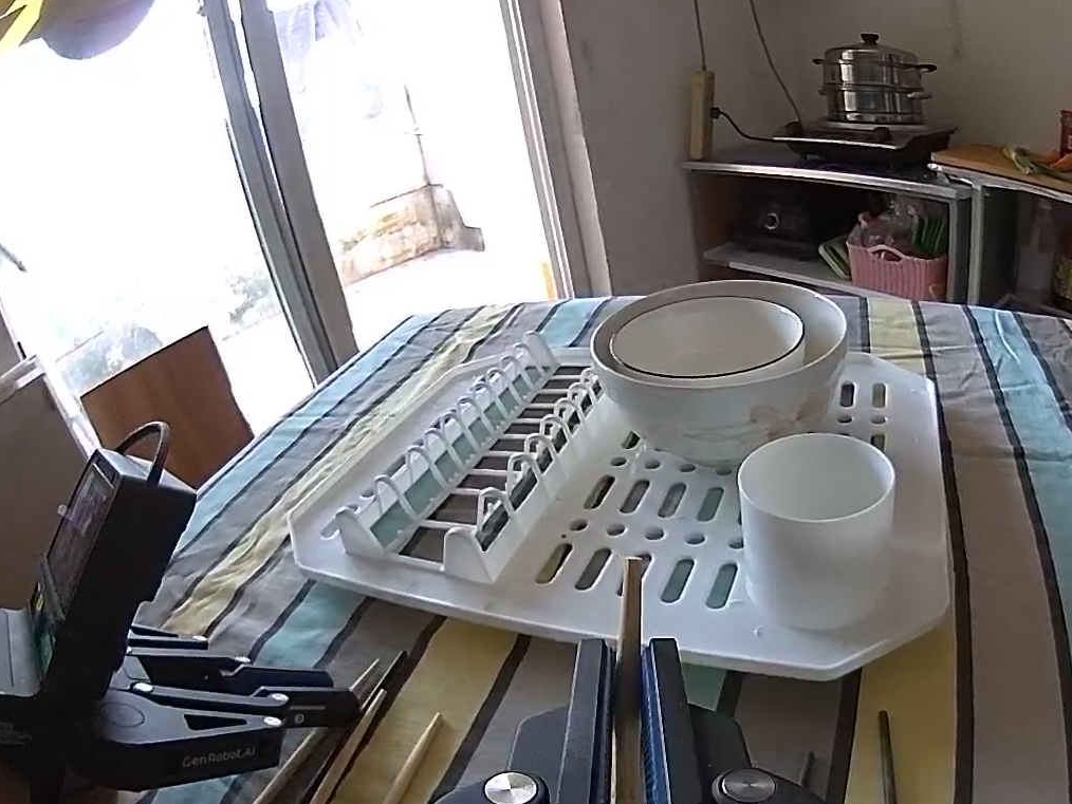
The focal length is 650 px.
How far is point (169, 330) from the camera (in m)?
1.029
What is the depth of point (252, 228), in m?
1.066
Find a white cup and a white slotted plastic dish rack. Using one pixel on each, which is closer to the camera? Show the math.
White cup: at (814, 496), depth ≈ 28.9 cm
White slotted plastic dish rack: at (503, 505), depth ≈ 37.1 cm
Comparison: 28.9 < 37.1
Closer: white cup
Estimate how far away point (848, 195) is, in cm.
140.8
